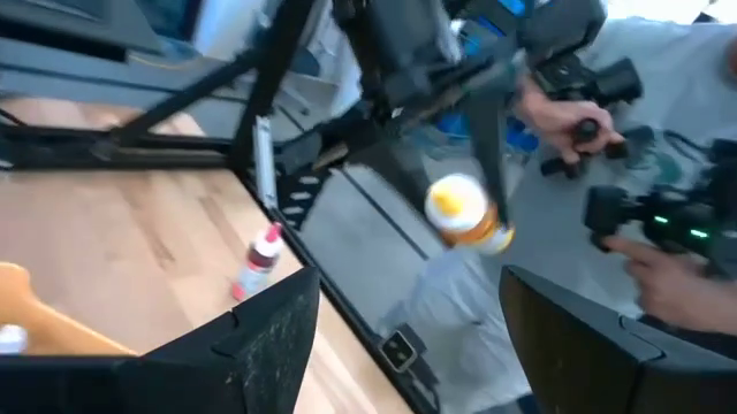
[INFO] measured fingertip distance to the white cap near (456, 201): 8.6 centimetres.
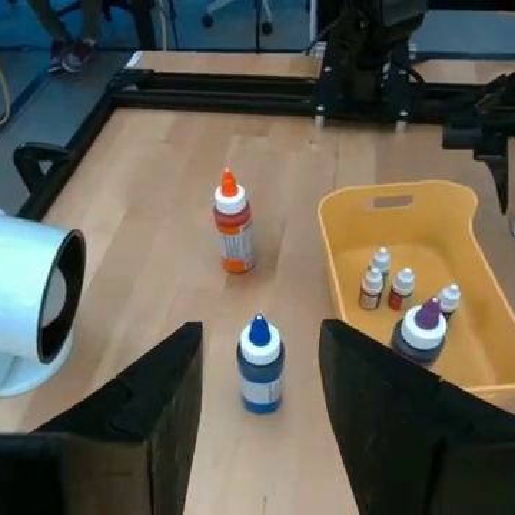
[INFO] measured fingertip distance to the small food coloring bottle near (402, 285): 32.8 centimetres.
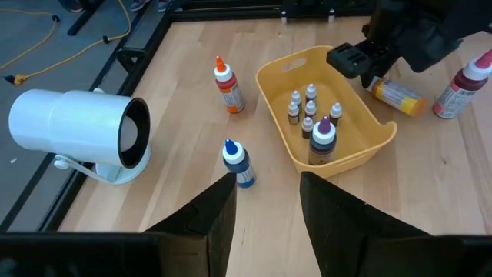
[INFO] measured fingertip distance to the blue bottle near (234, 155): 21.0 centimetres.
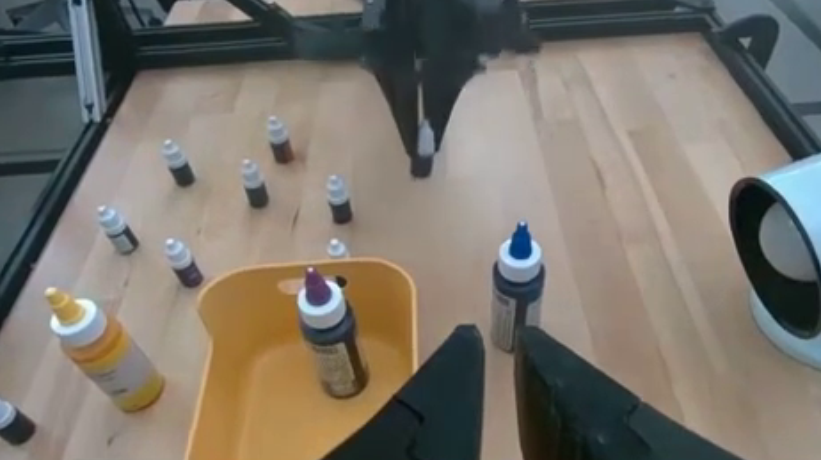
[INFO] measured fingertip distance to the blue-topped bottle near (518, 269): 26.0 centimetres.
